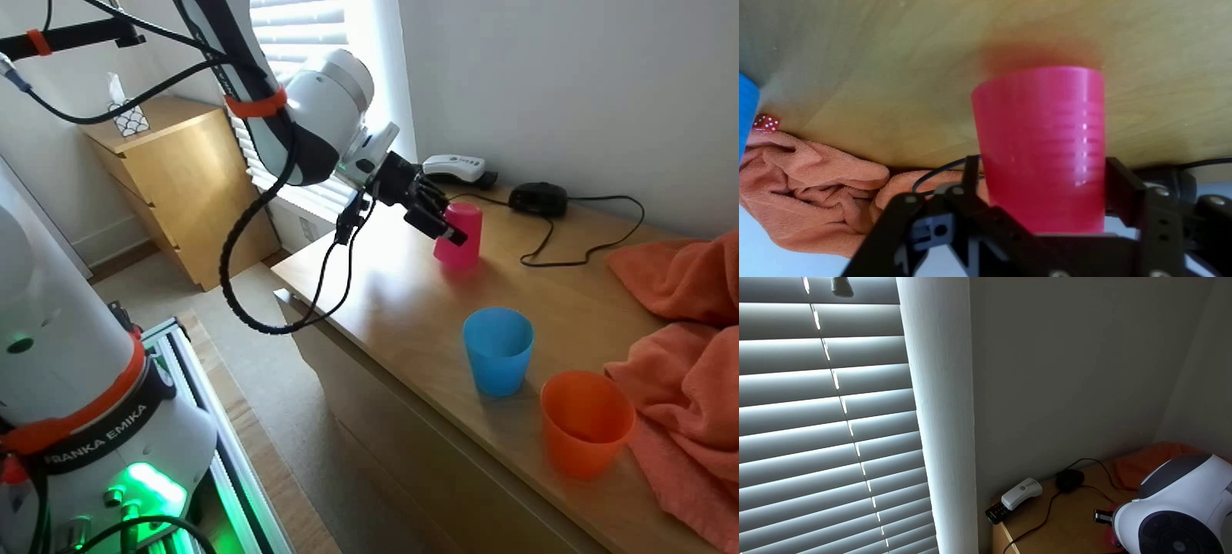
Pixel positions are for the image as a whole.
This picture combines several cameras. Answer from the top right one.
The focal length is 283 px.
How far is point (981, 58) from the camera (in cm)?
16.4
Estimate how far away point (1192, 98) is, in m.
0.169
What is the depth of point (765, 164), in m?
0.356
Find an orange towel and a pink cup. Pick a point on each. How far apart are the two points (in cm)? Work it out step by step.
Orange towel: at (816, 193), depth ≈ 39.4 cm
Pink cup: at (1044, 150), depth ≈ 13.2 cm
Offset in the image plane ≈ 27.4 cm
Depth offset = 39.4 - 13.2 = 26.2 cm
Total distance = sqrt(offset in the image plane^2 + depth offset^2) = sqrt(27.4^2 + 26.2^2) = 37.9 cm
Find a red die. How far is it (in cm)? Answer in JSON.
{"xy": [767, 123], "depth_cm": 28.5}
